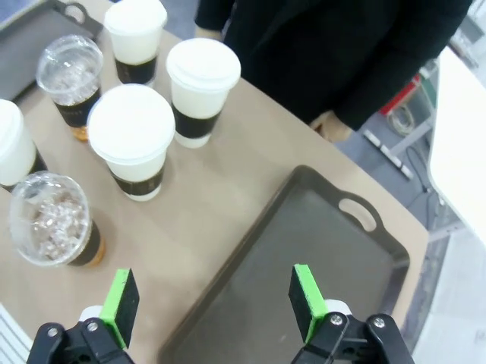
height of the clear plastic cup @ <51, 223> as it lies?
about 6.2 inches
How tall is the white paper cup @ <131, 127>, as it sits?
about 6.6 inches
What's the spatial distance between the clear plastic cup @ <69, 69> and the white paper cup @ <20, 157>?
about 4.6 inches
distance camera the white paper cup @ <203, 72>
about 11.5 inches
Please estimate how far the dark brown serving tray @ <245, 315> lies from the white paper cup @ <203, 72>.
about 12.8 inches
